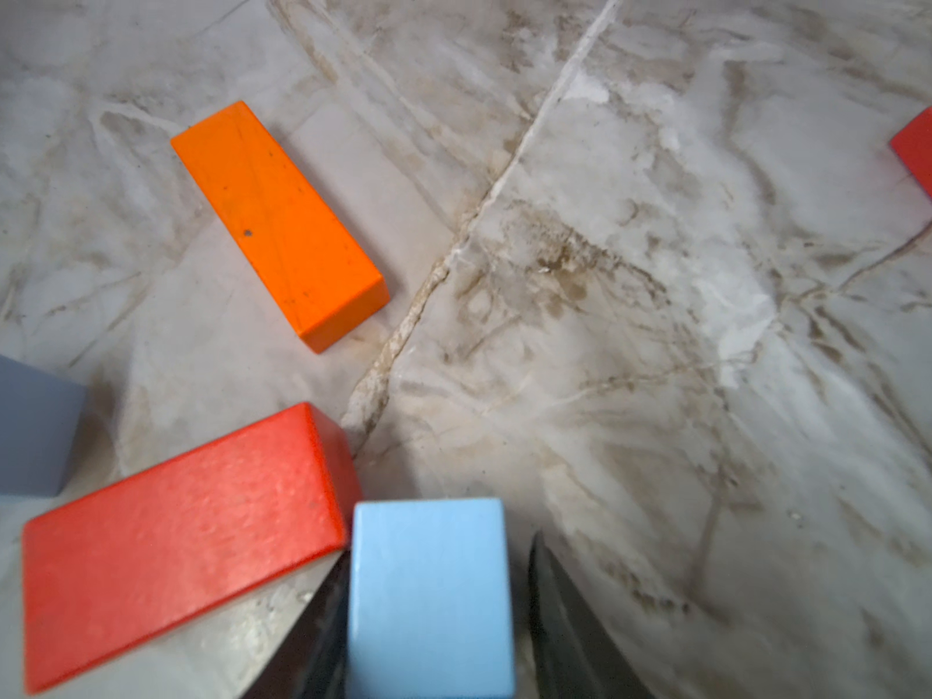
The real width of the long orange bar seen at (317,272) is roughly 2.8 cm.
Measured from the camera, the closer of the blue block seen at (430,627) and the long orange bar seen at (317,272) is the blue block.
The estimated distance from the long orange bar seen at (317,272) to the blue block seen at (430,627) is 8.7 cm.
